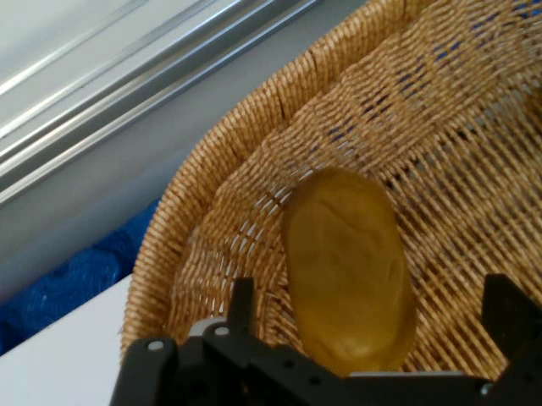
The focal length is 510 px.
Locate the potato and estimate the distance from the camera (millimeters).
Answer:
(349,271), 209 millimeters

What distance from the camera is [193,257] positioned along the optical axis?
228 millimetres

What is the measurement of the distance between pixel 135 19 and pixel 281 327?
0.760 ft

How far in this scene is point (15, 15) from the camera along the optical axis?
0.351 metres

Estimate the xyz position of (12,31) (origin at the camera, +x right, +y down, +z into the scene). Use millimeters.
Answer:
(-177, -117, 353)

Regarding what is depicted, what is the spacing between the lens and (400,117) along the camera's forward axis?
25.6 centimetres

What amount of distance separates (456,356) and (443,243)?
0.170 feet

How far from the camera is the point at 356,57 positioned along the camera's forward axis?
8.71 inches

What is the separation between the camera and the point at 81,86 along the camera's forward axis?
0.350 meters

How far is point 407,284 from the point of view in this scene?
209 mm

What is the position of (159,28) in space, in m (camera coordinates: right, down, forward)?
(-0.074, -0.116, 0.343)

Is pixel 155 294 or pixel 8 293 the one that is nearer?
pixel 155 294

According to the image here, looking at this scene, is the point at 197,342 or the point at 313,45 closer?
the point at 197,342

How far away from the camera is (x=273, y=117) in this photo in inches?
8.64

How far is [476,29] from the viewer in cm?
24.6

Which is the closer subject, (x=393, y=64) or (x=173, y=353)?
(x=173, y=353)

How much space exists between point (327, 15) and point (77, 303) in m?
0.361

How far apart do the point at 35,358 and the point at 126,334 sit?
5.02 inches
